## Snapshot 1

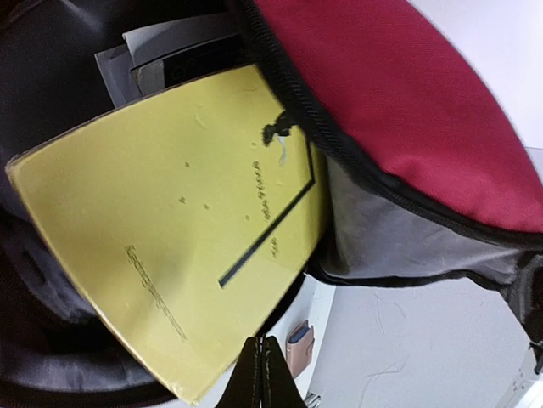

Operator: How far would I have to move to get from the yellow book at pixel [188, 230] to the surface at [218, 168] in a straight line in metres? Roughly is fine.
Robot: ~0.03m
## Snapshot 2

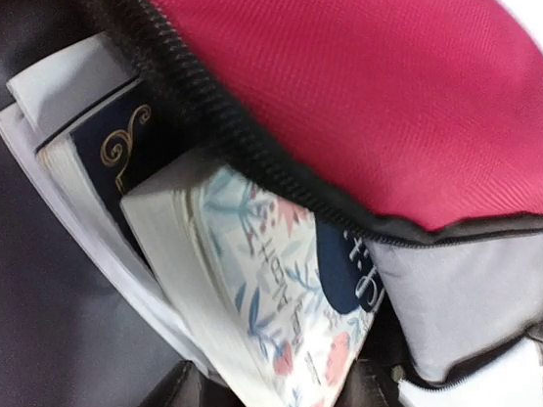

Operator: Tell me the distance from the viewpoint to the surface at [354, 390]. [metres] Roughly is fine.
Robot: ~0.09m
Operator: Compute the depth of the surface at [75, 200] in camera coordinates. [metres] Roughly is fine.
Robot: ~0.08m
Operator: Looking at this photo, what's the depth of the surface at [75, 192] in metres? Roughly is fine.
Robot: ~0.07m
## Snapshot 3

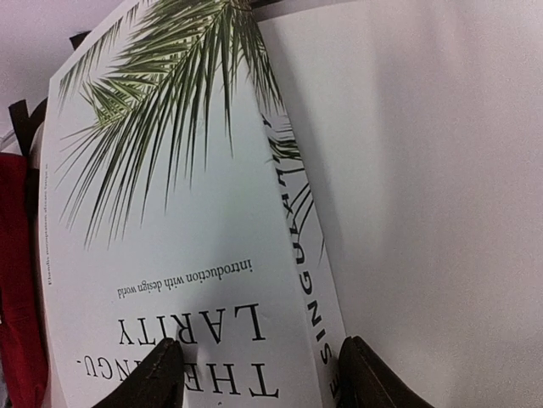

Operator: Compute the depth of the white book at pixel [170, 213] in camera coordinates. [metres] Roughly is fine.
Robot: ~0.10m
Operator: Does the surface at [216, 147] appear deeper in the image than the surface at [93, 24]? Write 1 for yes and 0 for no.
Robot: 0
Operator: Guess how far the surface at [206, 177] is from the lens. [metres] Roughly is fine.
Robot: ~0.10m
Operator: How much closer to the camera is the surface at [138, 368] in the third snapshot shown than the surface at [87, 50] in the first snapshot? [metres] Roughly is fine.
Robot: 0.07m
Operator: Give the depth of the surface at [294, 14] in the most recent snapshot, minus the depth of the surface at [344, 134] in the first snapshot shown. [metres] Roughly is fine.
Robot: 0.04m
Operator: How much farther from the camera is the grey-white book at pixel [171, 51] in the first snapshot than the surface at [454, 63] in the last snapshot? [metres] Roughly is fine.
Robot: 0.04m
